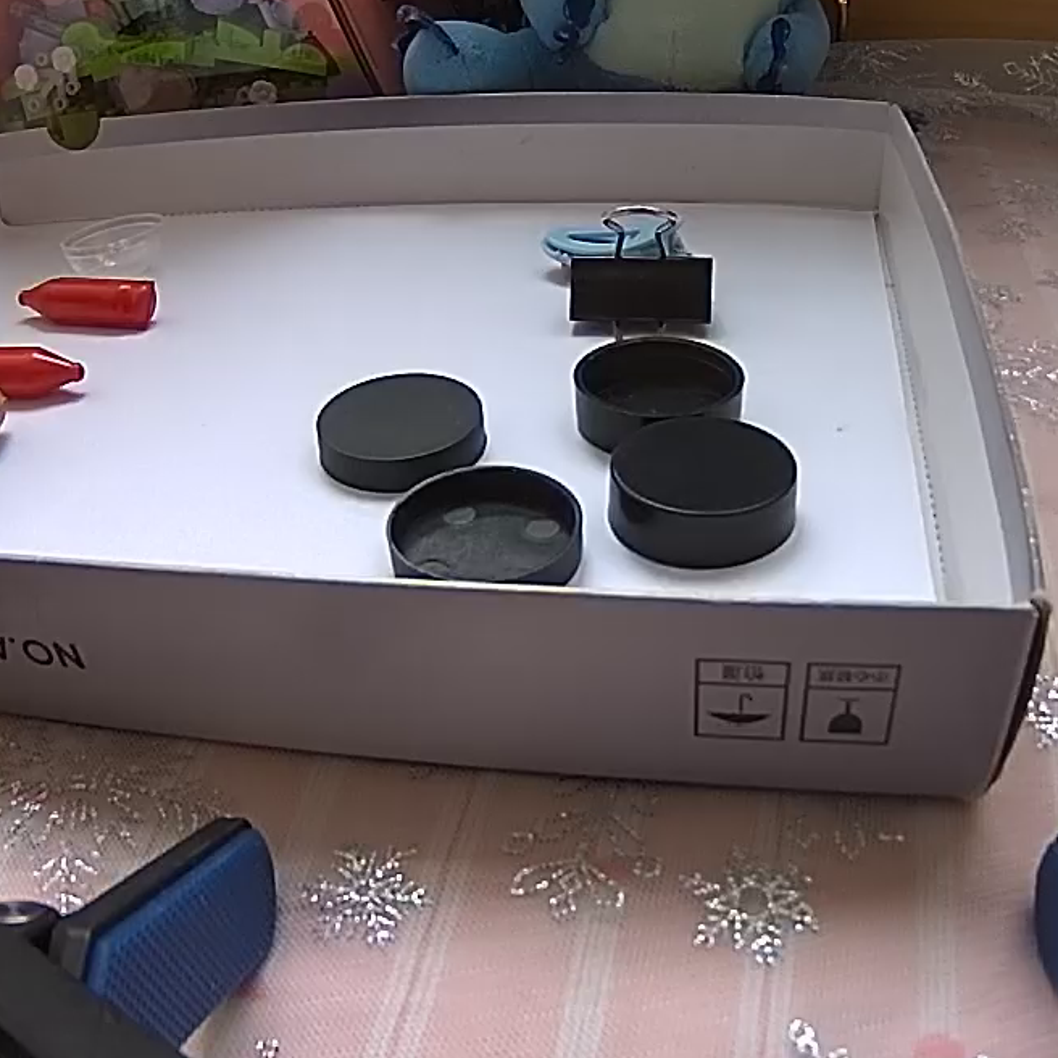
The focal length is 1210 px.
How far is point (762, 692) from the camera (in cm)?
15.5
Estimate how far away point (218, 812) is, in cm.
16.1
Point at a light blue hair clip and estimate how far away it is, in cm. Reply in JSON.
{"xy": [639, 229], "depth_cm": 30.1}
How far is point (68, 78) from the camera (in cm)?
36.0
